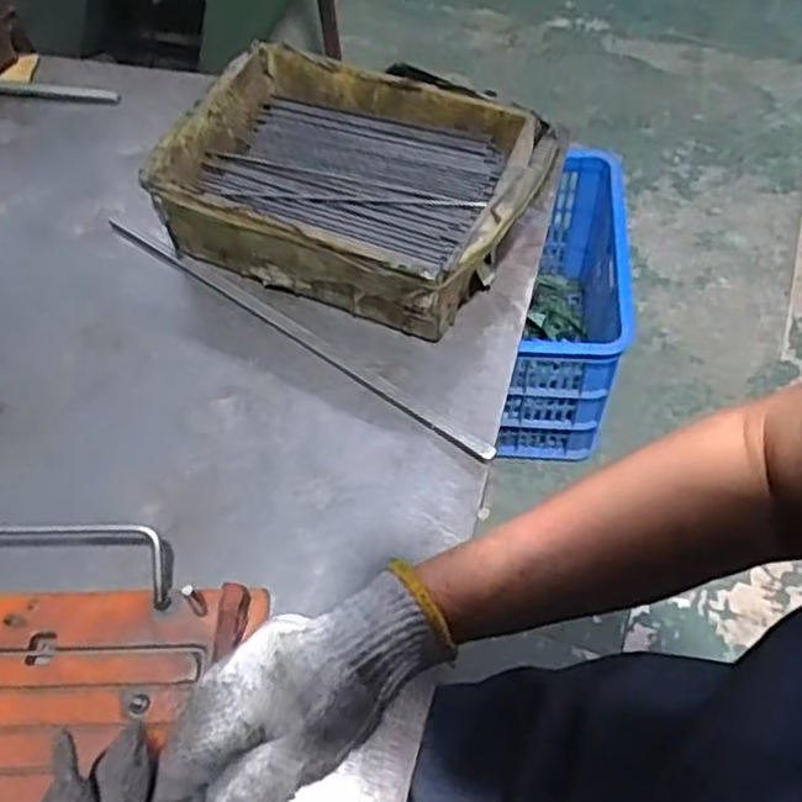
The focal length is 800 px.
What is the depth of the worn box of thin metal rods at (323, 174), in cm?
59.6
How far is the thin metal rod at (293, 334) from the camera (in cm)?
57.1
